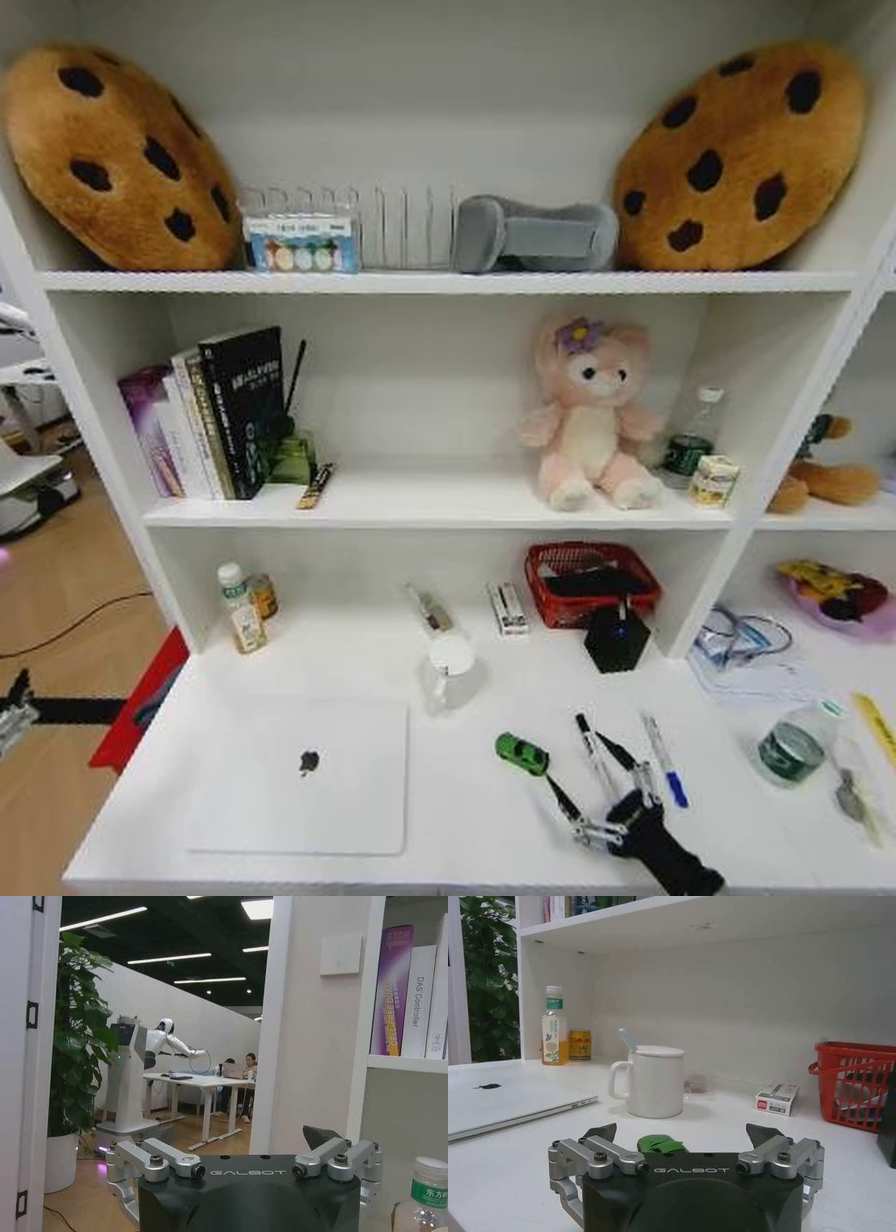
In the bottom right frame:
[request] What distance separates the closed silver laptop located at 510,1102 from the can located at 578,1044?
A) 743 millimetres B) 390 millimetres
[reply] B
[request] Edge to edge, how wide is the bottle located at 553,1025?
A) 41 millimetres B) 59 millimetres C) 29 millimetres
[reply] B
[request] Compare the bottle located at 553,1025 with the closed silver laptop located at 510,1102: which one is closer to the camera?
A) the closed silver laptop B) the bottle
[reply] A
